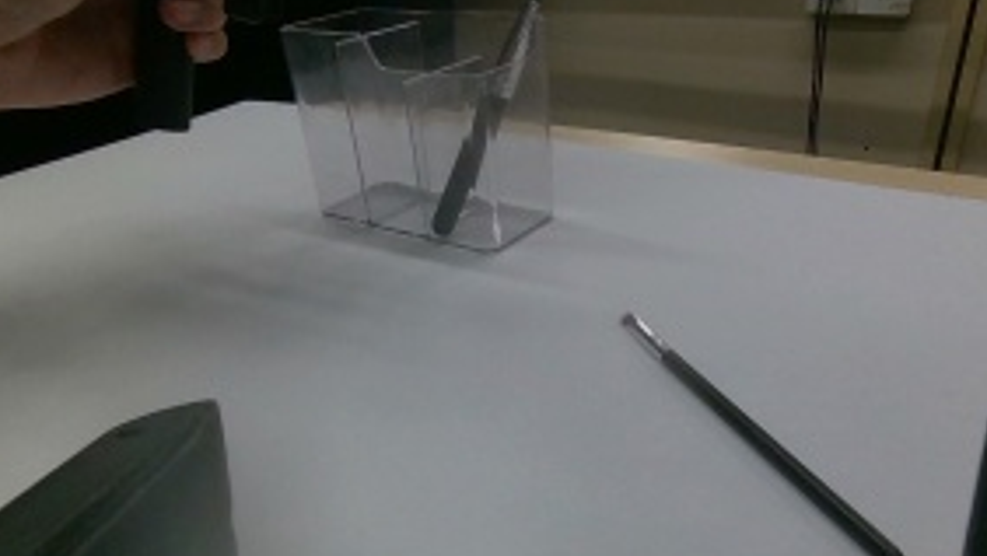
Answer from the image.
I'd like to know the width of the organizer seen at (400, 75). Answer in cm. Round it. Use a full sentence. For the organizer seen at (400, 75), the width is 13 centimetres.
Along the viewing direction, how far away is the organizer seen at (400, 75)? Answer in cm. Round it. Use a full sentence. The range from the camera to the organizer seen at (400, 75) is 34 centimetres.
